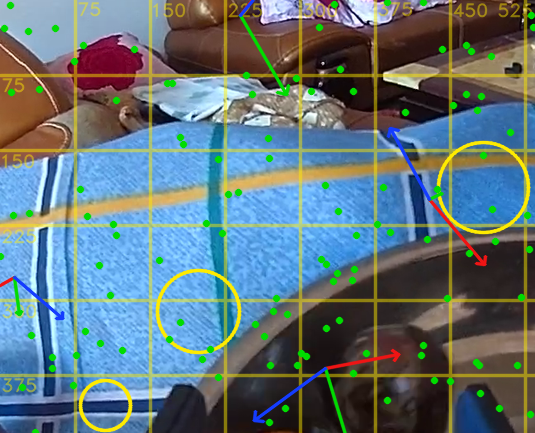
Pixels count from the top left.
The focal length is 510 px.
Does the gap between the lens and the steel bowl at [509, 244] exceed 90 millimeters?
yes
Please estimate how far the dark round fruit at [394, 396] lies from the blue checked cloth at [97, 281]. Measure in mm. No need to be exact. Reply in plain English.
Straight line: 124 millimeters.
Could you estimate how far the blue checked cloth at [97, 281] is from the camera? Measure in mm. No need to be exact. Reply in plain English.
195 millimeters, roughly.
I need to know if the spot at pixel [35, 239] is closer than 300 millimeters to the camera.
yes
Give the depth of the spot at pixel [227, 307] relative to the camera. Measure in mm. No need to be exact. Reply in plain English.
Depth: 188 millimeters.
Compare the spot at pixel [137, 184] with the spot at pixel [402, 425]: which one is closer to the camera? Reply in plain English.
Pretty sure it's the spot at pixel [402, 425].
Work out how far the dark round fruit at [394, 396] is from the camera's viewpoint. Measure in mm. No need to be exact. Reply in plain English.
133 millimeters or so.
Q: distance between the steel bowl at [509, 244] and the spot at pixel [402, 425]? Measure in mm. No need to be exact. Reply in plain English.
Just about 83 millimeters.
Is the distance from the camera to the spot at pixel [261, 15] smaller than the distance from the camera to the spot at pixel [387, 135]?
no
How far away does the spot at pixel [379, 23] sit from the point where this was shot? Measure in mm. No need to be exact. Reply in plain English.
About 2173 millimeters from the camera.
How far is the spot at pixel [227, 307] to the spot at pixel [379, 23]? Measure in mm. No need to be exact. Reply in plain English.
Best guess: 2251 millimeters.
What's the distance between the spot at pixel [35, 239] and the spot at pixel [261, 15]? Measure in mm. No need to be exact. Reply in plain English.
I'd say 2179 millimeters.
